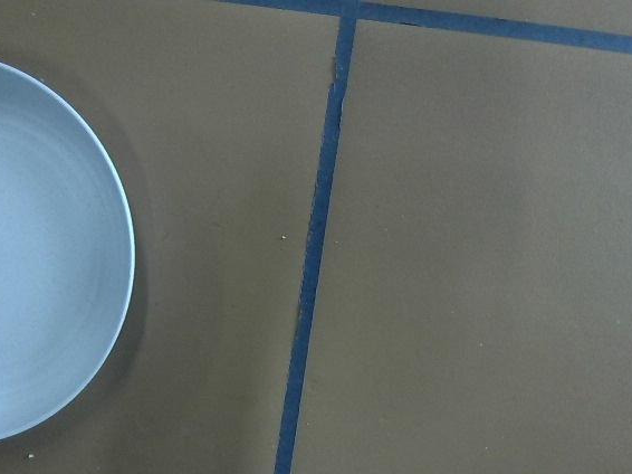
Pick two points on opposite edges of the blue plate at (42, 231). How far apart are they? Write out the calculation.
Real span ≈ 19.4 cm
Edges: (41, 84), (41, 420)
Span in the image = 420 - 84 = 336 px
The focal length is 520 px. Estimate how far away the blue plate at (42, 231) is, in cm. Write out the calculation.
Depth = focal length × real span / span in the image = 520 × 19.4 / 336 = 30.0 cm
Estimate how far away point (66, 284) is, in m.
0.32
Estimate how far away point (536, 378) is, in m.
0.32
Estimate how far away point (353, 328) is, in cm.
31.9
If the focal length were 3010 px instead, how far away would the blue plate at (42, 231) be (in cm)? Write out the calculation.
Depth = focal length × real span / span in the image = 3010 × 19.4 / 336 = 173.8 cm
